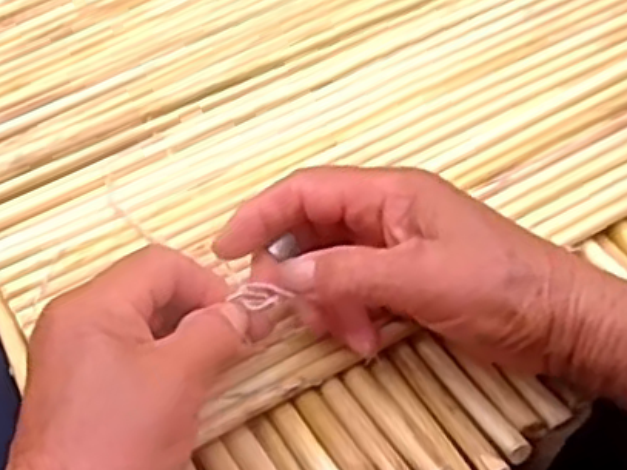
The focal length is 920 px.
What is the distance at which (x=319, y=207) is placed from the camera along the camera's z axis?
33.6 cm

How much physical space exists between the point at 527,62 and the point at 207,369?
0.277 m

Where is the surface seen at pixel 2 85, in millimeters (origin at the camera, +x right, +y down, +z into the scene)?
(-167, -80, 476)

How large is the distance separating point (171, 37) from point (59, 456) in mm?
297

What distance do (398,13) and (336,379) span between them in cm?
22.8

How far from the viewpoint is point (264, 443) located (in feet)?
1.162

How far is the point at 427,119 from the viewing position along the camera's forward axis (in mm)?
456

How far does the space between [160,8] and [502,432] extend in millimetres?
310

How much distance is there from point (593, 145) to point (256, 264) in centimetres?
18.7

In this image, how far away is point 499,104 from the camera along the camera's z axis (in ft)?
1.525

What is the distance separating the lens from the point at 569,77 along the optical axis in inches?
18.74

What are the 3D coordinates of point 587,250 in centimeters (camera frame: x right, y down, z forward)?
(11.9, 0.6, 41.1)

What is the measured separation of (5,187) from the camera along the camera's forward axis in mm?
424

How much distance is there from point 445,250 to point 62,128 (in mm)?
226

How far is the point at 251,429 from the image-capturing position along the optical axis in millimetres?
358

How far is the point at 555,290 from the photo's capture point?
31.0 centimetres

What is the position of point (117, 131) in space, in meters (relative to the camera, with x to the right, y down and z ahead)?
(-0.097, -0.051, 0.445)

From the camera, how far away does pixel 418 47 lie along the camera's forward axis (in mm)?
488
